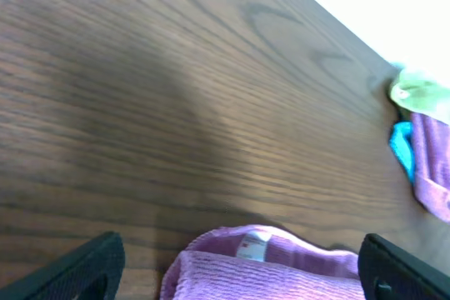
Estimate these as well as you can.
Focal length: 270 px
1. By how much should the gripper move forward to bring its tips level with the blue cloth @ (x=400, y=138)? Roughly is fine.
Around 12 in
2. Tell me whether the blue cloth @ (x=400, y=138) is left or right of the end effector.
Right
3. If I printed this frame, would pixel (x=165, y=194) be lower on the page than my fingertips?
No
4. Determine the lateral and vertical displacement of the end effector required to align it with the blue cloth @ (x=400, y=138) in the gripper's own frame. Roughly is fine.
10 in to the right; 4 in down
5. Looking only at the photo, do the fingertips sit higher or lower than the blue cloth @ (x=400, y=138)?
Lower
